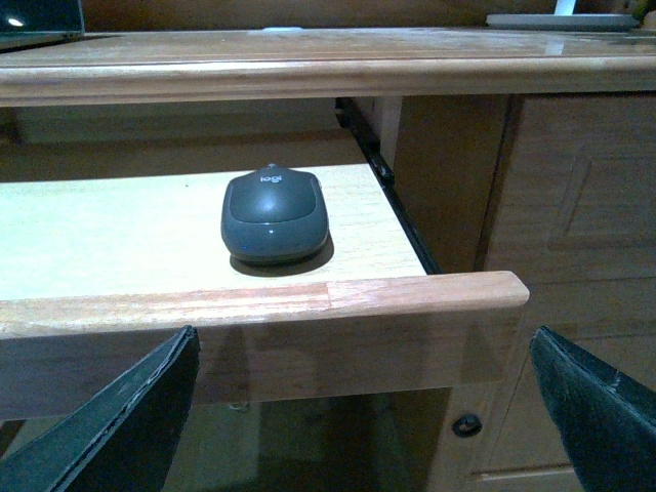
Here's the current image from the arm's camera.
- Looking at the picture, what's the actual width of the mouse at (274, 215) (cm)?
- The mouse at (274, 215): about 5.6 centimeters.
- Tell me the distance from the camera to the mouse at (274, 215). Give it in cm.
- I'd say 20.9 centimeters.
